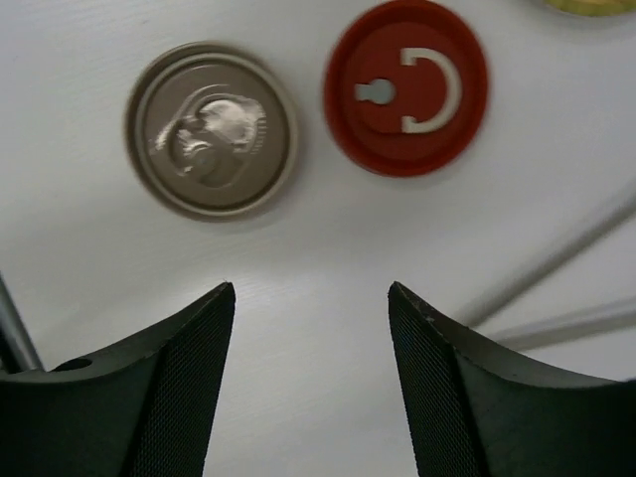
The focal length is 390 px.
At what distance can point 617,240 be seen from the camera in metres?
0.312

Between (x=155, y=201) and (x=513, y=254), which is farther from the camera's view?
(x=513, y=254)

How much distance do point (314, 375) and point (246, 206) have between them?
5.71 inches

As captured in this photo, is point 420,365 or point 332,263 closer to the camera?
point 420,365

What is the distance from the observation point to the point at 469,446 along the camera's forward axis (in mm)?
74

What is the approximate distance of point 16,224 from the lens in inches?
10.75

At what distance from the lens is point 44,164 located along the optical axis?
0.267m

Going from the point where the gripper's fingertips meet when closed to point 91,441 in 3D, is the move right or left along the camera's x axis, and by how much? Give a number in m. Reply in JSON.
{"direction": "left", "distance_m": 0.031}

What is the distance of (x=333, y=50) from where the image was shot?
0.831 feet

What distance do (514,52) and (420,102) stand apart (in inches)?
3.32

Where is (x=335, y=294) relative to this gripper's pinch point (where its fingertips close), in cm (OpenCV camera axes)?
(1.7, 2.1, 15.2)

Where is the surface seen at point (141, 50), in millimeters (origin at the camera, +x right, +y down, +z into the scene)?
(-118, -129, 259)

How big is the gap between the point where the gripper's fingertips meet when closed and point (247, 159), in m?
0.151

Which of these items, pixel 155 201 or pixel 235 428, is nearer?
pixel 155 201

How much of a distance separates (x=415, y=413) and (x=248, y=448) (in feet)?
0.834

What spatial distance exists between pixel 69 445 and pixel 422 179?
271 mm

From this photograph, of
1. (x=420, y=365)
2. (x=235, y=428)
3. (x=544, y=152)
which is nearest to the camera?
(x=420, y=365)

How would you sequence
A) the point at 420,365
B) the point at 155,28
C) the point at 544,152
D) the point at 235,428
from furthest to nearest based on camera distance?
the point at 235,428 → the point at 544,152 → the point at 155,28 → the point at 420,365

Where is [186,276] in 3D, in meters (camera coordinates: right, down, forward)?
(-0.098, 0.026, 0.289)

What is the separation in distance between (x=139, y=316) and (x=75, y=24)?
205mm

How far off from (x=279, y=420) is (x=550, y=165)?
0.963ft

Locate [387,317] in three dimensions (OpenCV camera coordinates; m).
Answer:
(0.055, 0.060, 0.308)

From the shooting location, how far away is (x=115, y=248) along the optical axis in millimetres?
282

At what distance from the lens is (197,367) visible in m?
0.107

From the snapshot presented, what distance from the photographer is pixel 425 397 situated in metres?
0.103

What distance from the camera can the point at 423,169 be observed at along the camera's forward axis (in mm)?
271

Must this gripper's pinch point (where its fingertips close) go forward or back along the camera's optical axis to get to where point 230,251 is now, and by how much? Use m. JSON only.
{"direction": "forward", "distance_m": 0.139}
